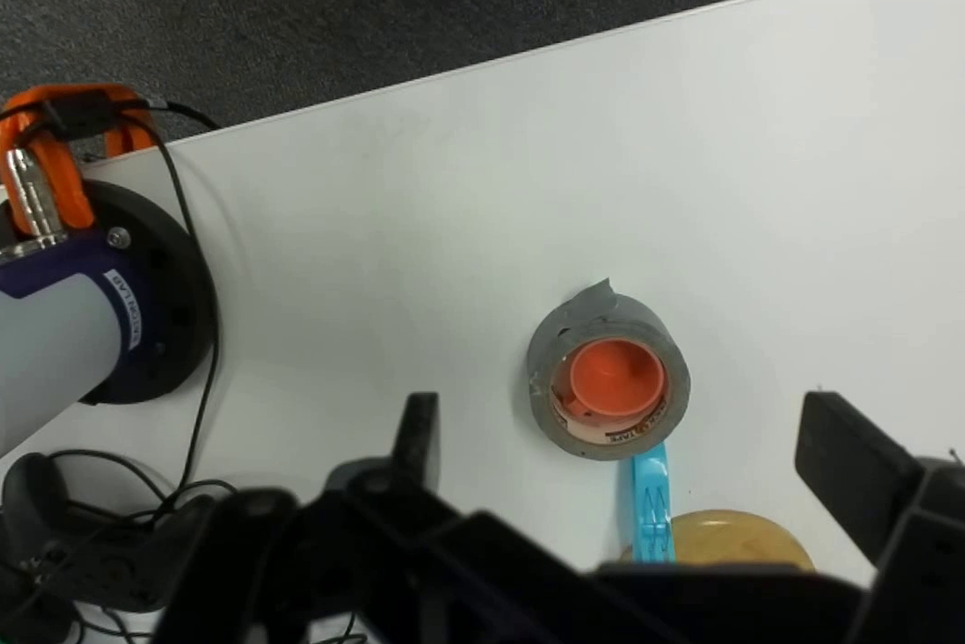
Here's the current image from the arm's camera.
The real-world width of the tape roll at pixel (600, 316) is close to 101 mm.
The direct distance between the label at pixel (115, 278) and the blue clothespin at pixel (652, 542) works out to 398 mm.
